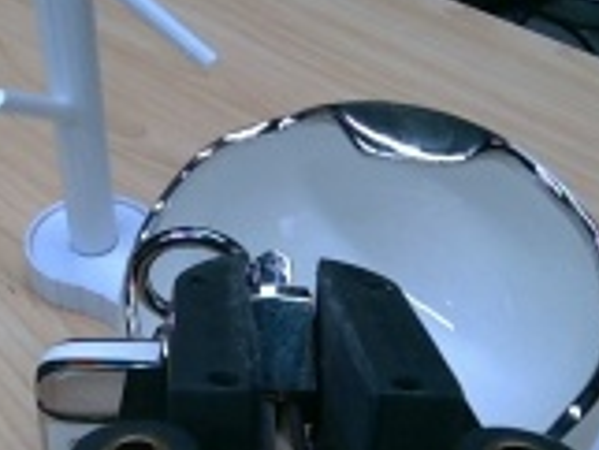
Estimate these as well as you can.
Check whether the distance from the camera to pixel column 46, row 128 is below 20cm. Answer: No
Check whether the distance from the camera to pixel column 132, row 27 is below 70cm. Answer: Yes
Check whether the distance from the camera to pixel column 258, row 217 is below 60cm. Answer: Yes
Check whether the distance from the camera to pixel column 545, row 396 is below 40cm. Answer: Yes
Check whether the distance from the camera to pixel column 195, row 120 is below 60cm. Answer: Yes
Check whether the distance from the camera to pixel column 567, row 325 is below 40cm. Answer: Yes
